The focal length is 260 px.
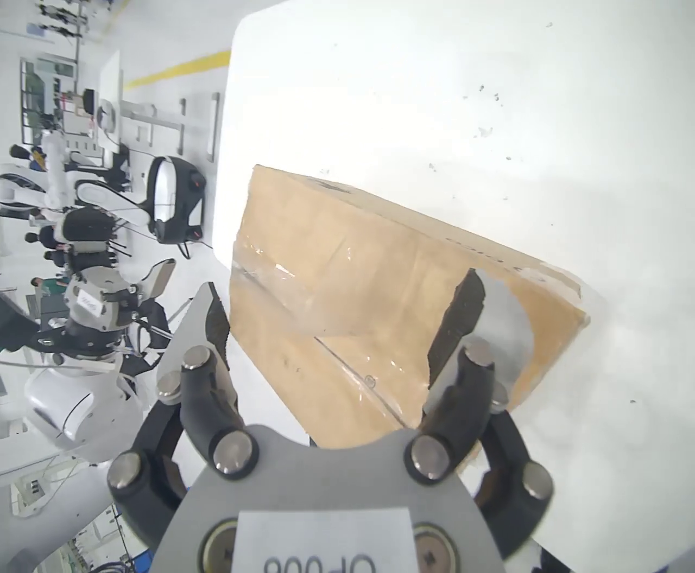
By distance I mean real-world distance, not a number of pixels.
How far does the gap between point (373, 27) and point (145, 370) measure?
7.409 ft

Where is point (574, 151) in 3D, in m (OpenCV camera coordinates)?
(0.216, -0.112, 0.216)

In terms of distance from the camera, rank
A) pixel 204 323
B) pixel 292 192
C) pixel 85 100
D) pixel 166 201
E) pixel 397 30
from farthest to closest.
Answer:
pixel 85 100 → pixel 166 201 → pixel 397 30 → pixel 292 192 → pixel 204 323

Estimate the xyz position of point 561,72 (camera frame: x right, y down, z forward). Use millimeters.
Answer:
(207, -185, 212)

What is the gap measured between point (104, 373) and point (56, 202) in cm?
175.9

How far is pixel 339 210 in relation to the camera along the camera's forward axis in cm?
20.2

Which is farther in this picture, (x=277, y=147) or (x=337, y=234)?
(x=277, y=147)

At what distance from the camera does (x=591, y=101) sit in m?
0.201

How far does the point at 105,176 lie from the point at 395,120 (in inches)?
181.71

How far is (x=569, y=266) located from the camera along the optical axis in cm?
23.0

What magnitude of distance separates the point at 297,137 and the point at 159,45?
3583mm

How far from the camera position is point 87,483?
41.2cm

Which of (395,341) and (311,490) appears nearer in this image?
(311,490)

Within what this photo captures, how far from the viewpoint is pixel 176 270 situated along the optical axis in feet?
9.035

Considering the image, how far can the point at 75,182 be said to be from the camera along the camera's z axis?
1570 millimetres

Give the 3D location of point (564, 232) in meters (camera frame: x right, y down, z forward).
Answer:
(0.214, -0.040, 0.230)

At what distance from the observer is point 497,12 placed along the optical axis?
0.777ft

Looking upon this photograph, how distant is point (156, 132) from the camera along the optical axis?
2721mm

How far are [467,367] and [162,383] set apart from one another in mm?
93

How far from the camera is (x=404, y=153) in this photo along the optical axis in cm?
33.1

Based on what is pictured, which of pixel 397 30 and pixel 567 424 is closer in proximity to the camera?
pixel 567 424

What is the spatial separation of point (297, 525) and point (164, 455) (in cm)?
4.9

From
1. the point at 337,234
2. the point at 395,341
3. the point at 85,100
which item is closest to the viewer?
the point at 395,341
